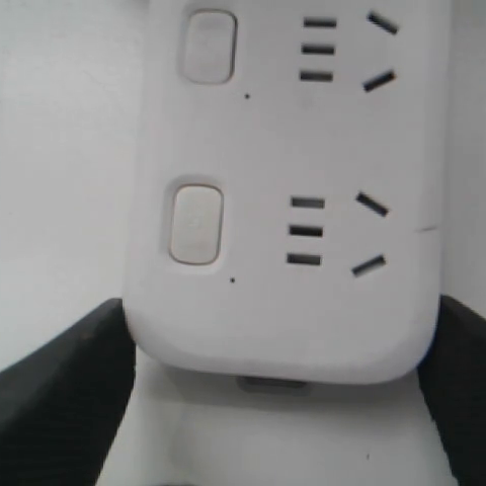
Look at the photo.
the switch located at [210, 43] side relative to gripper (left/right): left
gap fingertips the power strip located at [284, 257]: 2.6 cm
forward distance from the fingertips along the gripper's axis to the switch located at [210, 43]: 2.4 cm
